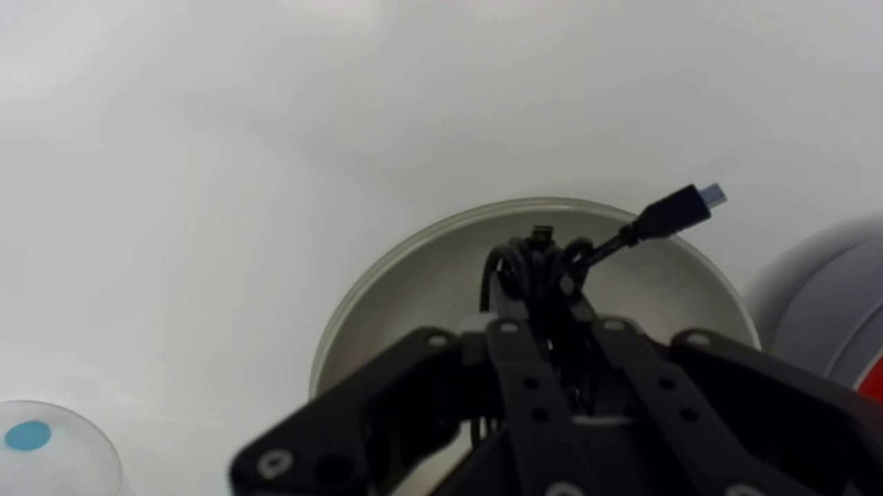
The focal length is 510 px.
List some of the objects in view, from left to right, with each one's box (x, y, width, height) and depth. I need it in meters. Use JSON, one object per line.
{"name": "white plastic lid", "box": [0, 400, 122, 96], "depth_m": 0.274}
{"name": "white bowl", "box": [310, 198, 450, 297], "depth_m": 0.263}
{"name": "gray and red container", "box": [770, 236, 113, 165], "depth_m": 0.248}

